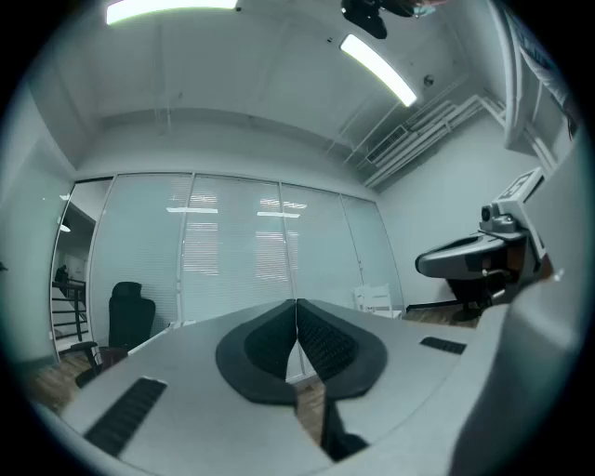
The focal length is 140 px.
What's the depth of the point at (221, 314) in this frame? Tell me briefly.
Close to 1.11 metres.

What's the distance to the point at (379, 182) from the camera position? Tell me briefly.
The point at (379, 182) sits about 3.02 metres away.

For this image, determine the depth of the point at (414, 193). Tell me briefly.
Estimated at 2.30 metres.

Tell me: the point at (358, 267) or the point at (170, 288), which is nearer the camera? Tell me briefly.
the point at (170, 288)

